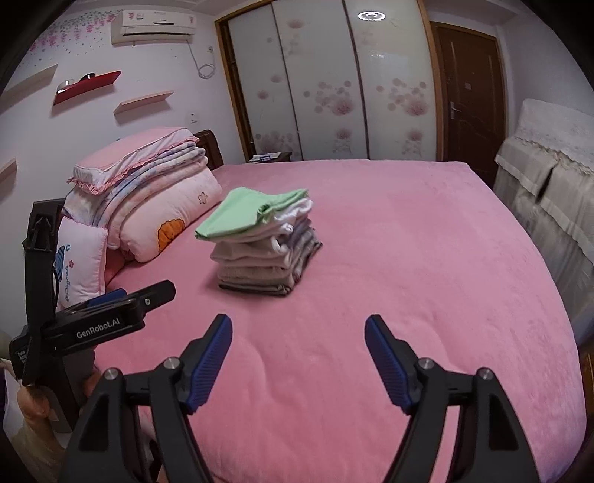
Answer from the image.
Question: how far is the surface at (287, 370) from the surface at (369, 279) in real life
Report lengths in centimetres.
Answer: About 30.4 cm

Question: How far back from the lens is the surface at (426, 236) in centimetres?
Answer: About 65.0 cm

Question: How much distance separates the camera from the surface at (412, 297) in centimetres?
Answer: About 48.6 cm

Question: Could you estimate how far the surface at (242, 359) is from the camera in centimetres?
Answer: About 44.5 cm

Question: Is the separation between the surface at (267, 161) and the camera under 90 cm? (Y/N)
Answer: N

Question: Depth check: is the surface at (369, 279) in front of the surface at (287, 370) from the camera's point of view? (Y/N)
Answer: N

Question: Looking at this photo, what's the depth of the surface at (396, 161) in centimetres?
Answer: About 135.6 cm

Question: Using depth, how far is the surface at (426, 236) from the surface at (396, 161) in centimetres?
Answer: About 95.3 cm

